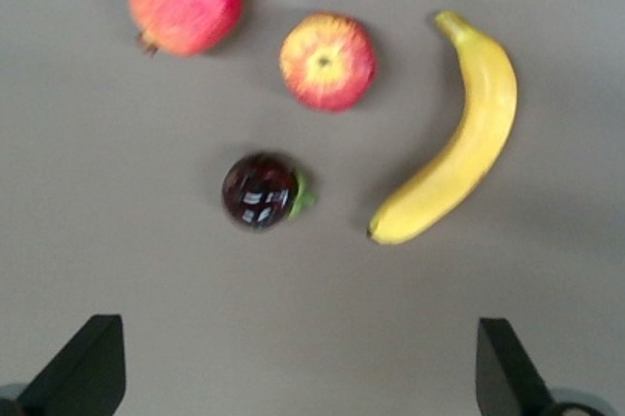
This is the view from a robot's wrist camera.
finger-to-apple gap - 27.6 cm
